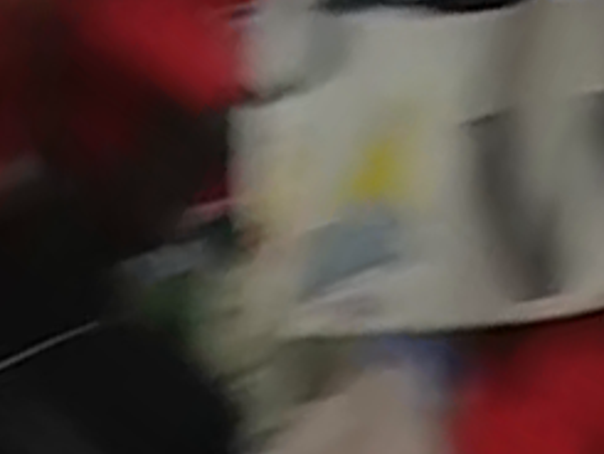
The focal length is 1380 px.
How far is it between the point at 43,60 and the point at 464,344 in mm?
812

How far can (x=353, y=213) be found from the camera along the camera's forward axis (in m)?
0.985

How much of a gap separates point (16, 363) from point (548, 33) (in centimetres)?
95.5

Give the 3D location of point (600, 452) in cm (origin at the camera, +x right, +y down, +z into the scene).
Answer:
(22.4, 16.9, 101.6)

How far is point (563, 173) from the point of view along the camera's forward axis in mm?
966

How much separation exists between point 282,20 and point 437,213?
0.584 ft

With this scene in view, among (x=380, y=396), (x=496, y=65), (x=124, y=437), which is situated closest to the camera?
(x=496, y=65)

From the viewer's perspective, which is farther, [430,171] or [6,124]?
[6,124]

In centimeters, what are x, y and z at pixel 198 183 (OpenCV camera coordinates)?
(-12.3, -5.1, 168.6)

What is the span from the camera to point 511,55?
934 millimetres

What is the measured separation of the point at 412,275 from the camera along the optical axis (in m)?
0.993

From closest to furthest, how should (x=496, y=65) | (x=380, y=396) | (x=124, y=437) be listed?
(x=496, y=65) → (x=380, y=396) → (x=124, y=437)

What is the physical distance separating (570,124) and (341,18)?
176 millimetres

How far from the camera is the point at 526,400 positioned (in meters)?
1.022

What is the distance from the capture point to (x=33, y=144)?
1.732m

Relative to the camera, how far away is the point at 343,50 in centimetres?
98.9

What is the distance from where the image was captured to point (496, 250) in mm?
975

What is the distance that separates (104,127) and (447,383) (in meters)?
0.766

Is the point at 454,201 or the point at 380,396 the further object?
the point at 380,396

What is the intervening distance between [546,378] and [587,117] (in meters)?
0.201

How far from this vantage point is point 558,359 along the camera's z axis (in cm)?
100.1

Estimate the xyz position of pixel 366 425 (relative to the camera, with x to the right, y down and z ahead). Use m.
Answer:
(0.064, 0.198, 1.369)

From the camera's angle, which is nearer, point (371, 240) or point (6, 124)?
point (371, 240)
